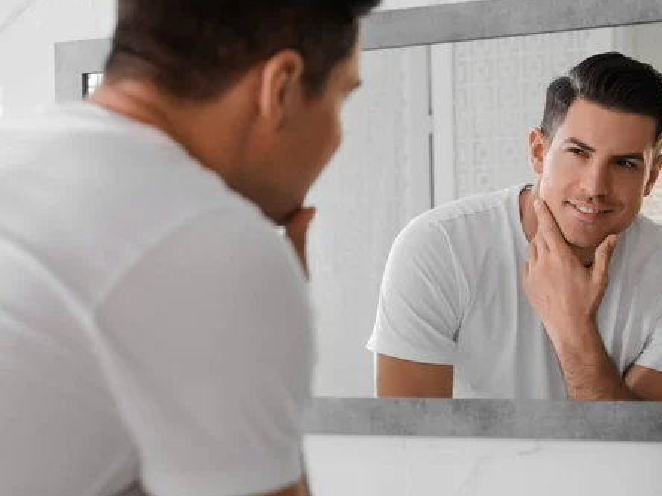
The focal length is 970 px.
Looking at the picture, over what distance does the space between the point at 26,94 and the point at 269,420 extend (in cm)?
115

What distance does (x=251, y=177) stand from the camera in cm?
67

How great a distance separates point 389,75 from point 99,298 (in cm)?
88

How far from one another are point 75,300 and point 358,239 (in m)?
0.83

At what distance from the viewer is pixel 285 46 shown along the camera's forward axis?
617 mm

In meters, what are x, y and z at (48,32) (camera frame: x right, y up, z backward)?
(-0.44, 0.34, -1.54)

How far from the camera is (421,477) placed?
1.30 m

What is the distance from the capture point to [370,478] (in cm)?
134

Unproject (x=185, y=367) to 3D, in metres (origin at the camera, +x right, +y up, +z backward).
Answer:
(-0.08, -0.06, -0.52)

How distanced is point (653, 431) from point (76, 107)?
0.84m

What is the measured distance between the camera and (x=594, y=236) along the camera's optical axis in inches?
48.0

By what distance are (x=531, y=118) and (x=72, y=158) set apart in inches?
31.8

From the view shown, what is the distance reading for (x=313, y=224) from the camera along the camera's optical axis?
4.48 feet

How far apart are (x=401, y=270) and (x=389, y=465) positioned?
10.5 inches

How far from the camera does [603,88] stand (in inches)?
47.5

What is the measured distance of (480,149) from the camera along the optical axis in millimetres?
1277

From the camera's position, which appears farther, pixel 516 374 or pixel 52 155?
pixel 516 374

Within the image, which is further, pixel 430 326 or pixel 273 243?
pixel 430 326

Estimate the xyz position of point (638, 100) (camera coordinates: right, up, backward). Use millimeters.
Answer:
(381, 183, -1188)

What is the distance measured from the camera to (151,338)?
0.52m
